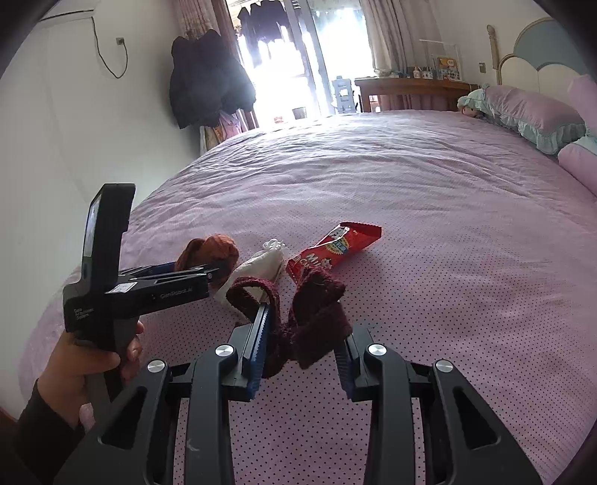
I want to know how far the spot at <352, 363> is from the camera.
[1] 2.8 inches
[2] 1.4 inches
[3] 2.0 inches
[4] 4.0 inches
1
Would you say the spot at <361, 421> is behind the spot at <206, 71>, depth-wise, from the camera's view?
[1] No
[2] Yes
1
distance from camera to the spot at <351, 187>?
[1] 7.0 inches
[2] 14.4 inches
2
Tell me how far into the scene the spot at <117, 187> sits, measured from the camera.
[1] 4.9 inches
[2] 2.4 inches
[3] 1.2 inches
1
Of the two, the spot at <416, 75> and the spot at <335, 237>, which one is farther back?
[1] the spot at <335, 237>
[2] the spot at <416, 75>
2
